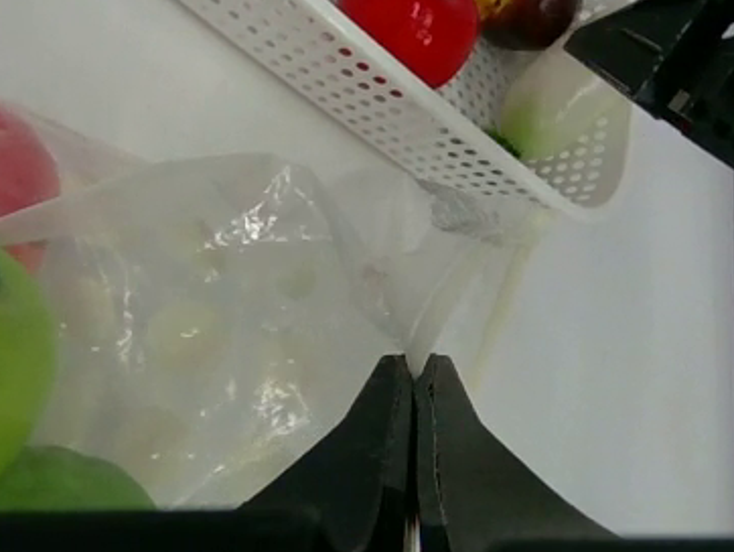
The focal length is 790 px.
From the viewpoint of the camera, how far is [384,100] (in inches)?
15.76

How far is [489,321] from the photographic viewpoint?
1.695 ft

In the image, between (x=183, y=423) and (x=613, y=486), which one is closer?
(x=183, y=423)

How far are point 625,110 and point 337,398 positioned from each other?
286 mm

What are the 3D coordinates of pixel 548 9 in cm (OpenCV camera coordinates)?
(11.9, -17.4, 51.0)

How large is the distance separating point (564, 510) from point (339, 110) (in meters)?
0.367

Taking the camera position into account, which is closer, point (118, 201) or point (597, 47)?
point (118, 201)

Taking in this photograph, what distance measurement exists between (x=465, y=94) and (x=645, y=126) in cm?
27.4

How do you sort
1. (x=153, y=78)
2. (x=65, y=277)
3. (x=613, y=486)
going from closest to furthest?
(x=65, y=277) < (x=153, y=78) < (x=613, y=486)

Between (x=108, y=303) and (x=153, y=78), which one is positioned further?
(x=153, y=78)

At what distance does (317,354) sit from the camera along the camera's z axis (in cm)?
40.2

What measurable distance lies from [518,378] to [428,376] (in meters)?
0.407

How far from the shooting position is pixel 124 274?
1.093 feet

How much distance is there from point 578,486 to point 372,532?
52.0 cm

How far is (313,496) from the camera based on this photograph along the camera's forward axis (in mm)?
84

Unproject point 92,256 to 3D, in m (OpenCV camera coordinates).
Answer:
(-0.110, -0.008, 0.323)

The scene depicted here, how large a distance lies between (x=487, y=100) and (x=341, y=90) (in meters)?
0.176

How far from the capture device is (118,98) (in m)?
0.363

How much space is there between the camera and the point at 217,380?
1.174 ft

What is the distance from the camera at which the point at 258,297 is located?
15.10 inches

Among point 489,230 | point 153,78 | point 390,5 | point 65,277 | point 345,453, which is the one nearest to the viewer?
point 345,453

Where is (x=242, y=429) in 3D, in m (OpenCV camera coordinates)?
(-0.056, 0.069, 0.362)

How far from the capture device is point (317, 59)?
38.6cm
